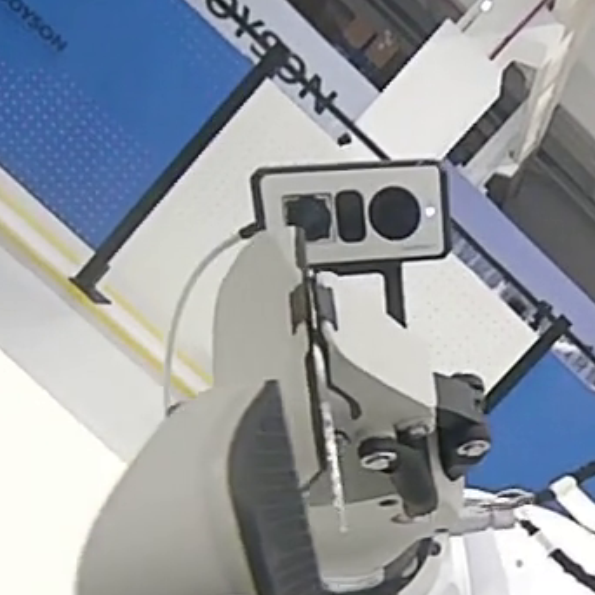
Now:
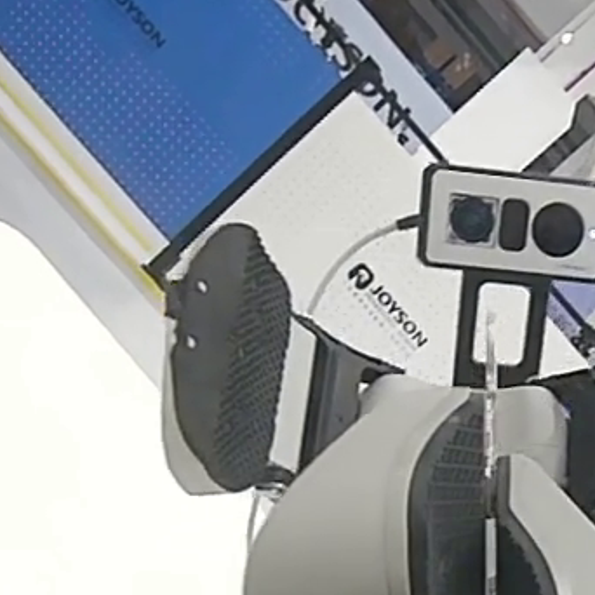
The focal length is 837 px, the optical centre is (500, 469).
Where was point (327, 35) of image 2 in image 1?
[239, 25]
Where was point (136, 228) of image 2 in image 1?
[59, 241]
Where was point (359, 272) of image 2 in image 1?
hidden
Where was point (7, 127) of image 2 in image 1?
out of view
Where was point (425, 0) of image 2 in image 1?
out of view
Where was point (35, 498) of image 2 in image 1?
out of view
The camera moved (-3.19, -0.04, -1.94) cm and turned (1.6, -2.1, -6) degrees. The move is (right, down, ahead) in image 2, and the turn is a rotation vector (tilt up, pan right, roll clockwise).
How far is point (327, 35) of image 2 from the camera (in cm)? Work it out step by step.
Match in image 1: (239, 25)
Lens distortion: too large to triangulate
Depth ~ 306.9 cm
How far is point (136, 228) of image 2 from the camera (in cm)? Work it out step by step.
Match in image 1: (59, 241)
Lens distortion: too large to triangulate
Depth ~ 311.7 cm
